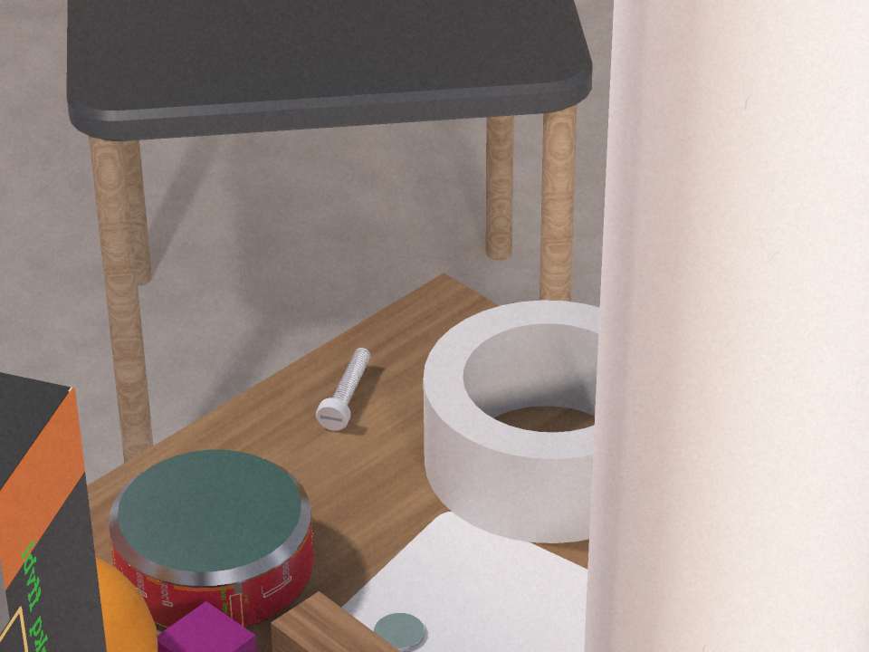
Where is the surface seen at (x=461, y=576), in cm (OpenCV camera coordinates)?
(1.1, 10.7, 109.3)

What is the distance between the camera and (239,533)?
106.4 centimetres

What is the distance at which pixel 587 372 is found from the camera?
1.165 m

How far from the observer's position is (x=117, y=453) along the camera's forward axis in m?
2.462

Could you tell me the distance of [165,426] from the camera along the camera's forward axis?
2.493 m

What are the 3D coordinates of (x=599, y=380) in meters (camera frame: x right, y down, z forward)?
(0.038, 0.013, 0.596)

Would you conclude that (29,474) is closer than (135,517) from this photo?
Yes

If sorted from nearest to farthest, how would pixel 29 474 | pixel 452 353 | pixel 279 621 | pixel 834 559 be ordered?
pixel 834 559, pixel 29 474, pixel 279 621, pixel 452 353

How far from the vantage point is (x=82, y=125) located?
2.108 m

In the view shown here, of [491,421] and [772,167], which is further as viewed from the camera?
[491,421]

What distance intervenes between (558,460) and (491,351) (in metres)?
0.089

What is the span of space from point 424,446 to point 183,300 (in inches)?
60.47

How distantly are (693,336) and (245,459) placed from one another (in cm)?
56.2

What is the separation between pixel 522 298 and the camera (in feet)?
8.700

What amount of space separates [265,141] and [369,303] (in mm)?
327

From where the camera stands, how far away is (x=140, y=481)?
109.1 cm

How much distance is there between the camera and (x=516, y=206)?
278.2 centimetres

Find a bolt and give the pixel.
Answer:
[337,406]
